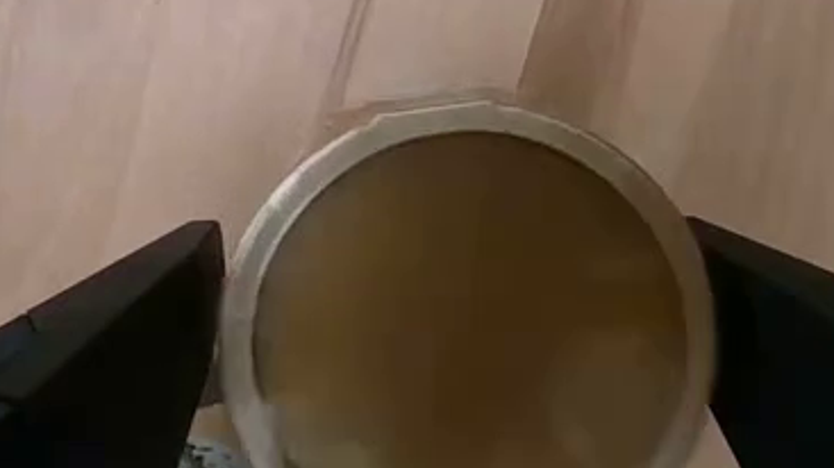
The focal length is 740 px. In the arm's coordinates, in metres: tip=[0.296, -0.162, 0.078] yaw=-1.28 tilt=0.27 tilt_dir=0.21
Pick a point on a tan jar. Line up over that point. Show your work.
Tan jar: at (462, 373)
Spot straight below the gripper: (432, 258)
Error right in the picture ≈ 0.002 m
Error up in the picture ≈ -0.011 m
Picture right, in the arm's axes = (cos(yaw), sin(yaw)) = (cos(-1.28), sin(-1.28)) = (0.287, -0.958)
Picture up, in the arm's axes = (-sin(yaw), cos(yaw)) = (0.958, 0.287)
Move = error right · picture right + error up · picture up = 0.002 · (0.287, -0.958) + (-0.011) · (0.958, 0.287) = (-0.010, -0.005) m
Target = tip + move = (0.296, -0.162) + (-0.010, -0.005) = (0.286, -0.167) m
Distance to move = √((-0.010)² + (-0.005)²) = 0.011 m
Lined up before moving (within 0.02 m)? 0.011 < 0.02, so yes
